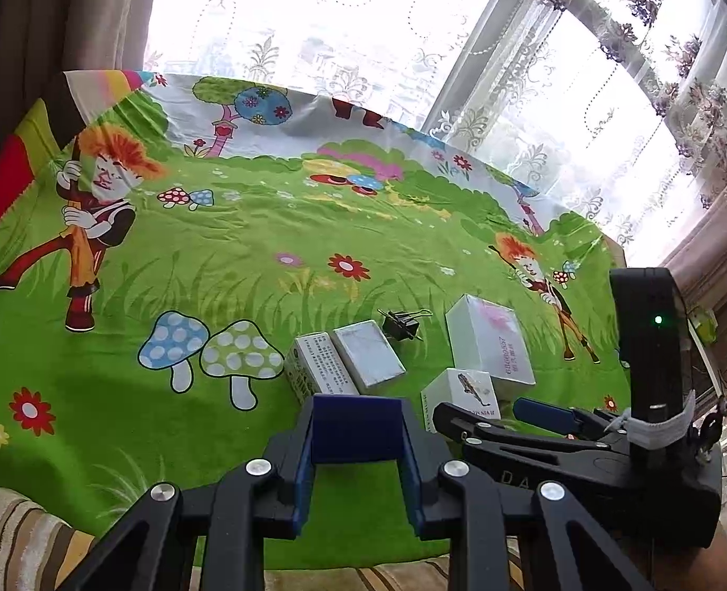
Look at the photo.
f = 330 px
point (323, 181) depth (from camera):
41.5 cm
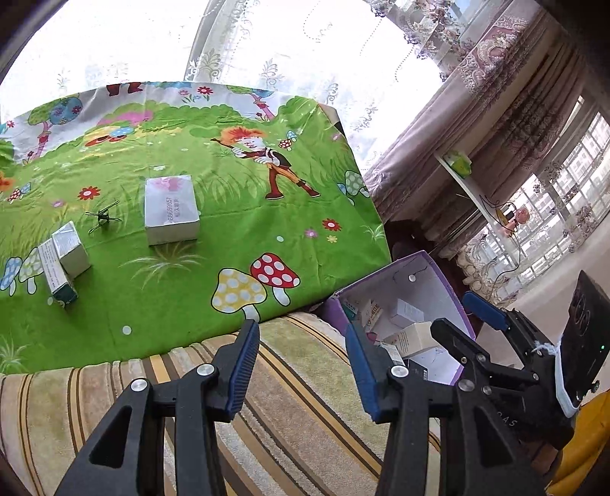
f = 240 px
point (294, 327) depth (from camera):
23.9 cm
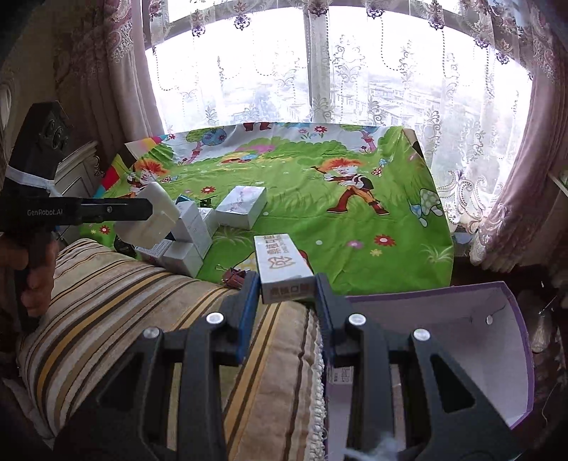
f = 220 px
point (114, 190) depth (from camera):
49.5 cm
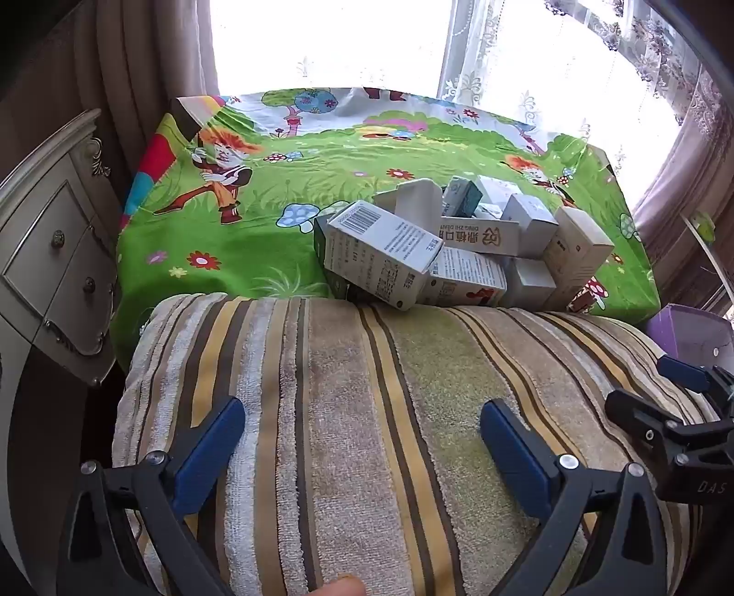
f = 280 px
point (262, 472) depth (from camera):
8.7 cm
